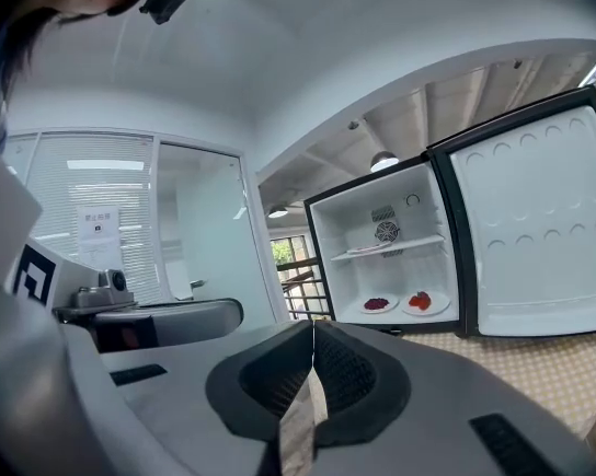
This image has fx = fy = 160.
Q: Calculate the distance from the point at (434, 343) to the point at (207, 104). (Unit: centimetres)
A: 275.8
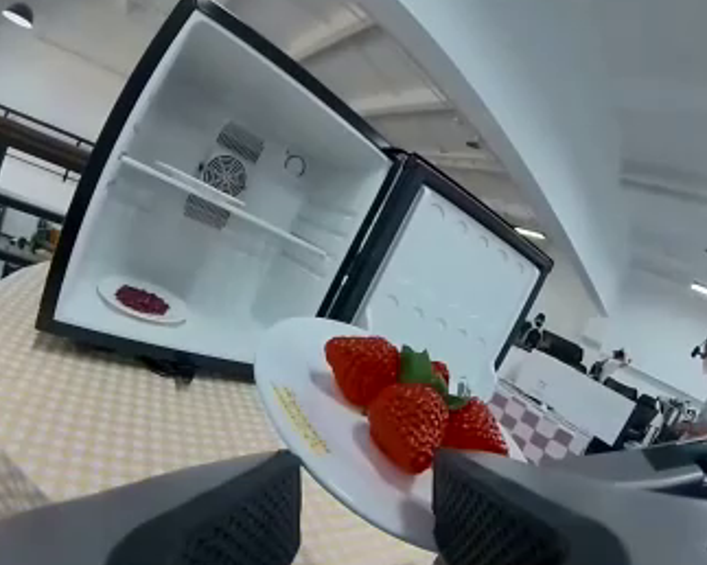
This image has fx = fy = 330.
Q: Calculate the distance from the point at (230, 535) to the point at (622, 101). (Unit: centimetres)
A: 407.2
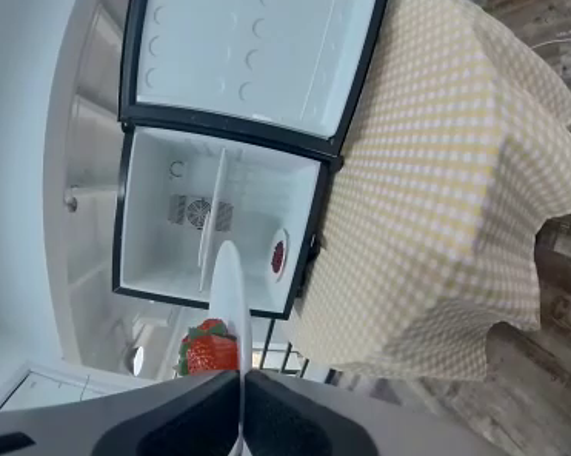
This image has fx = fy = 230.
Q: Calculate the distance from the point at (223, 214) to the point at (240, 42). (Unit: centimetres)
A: 46.6
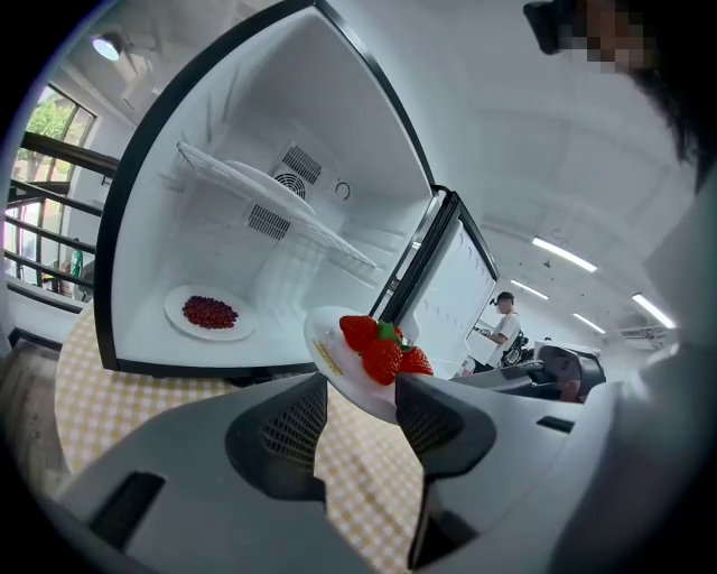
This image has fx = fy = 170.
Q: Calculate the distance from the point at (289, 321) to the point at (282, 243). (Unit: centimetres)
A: 18.1
